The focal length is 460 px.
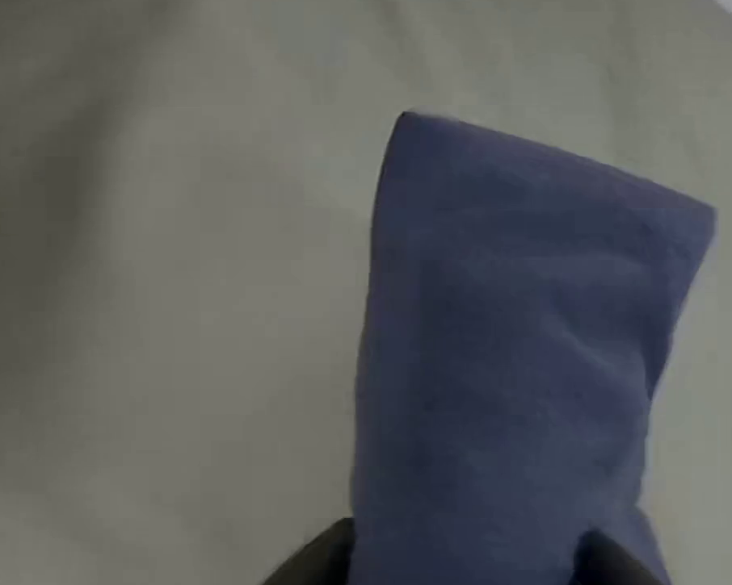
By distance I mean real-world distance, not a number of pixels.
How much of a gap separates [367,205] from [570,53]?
26.8 centimetres

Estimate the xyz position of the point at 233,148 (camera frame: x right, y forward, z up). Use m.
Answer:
(-0.072, 0.233, 0.076)

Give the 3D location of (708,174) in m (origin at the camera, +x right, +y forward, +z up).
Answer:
(0.313, 0.338, 0.117)

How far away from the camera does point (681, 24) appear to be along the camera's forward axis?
0.494 metres

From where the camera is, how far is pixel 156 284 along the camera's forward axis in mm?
199

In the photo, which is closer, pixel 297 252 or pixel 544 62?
pixel 297 252

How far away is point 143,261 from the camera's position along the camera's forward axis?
0.659ft

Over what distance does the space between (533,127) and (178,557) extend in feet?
1.056

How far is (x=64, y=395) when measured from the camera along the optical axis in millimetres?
172

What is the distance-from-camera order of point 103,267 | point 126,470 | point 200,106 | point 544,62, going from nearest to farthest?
point 126,470 → point 103,267 → point 200,106 → point 544,62

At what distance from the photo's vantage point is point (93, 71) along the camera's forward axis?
9.19 inches

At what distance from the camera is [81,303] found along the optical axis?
0.614 feet

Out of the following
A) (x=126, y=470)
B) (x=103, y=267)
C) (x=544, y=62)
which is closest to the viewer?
(x=126, y=470)

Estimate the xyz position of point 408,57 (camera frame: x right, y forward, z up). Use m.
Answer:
(0.023, 0.288, 0.161)

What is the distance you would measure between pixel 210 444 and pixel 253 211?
0.110 metres

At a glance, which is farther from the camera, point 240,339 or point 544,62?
point 544,62

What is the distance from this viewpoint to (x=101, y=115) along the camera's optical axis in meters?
0.224

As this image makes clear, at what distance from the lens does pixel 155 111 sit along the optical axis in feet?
0.759

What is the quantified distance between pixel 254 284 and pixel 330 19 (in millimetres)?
203

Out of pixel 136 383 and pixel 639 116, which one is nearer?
pixel 136 383

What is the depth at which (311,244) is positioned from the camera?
0.222 meters

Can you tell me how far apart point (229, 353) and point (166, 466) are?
0.181 ft

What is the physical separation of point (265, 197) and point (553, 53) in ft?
0.930
